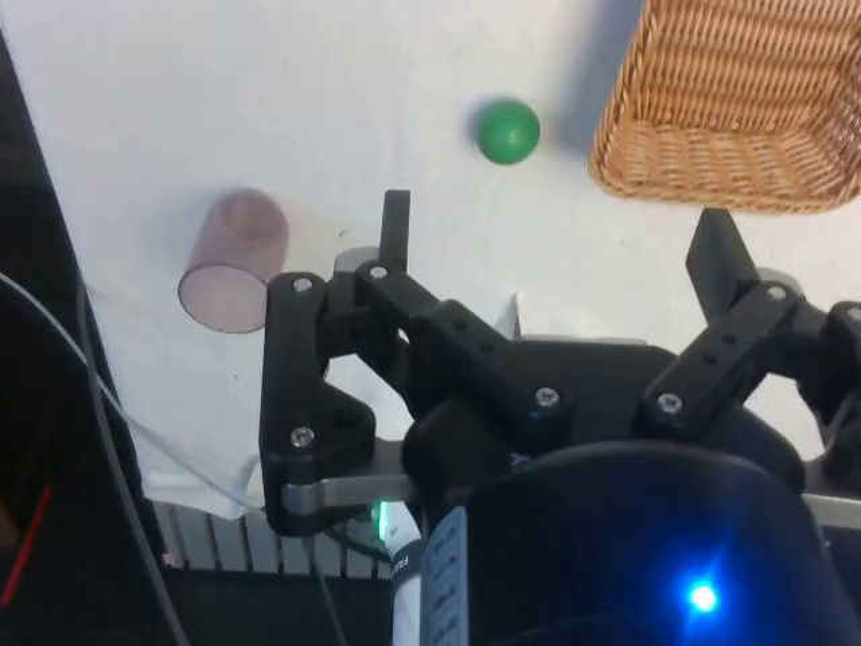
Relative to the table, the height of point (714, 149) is 2.3cm.
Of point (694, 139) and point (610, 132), point (694, 139) is lower.
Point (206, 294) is 10.0cm above the table.
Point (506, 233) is 0.0cm above the table.
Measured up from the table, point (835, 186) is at 5.6cm.
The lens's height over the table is 52.2cm.
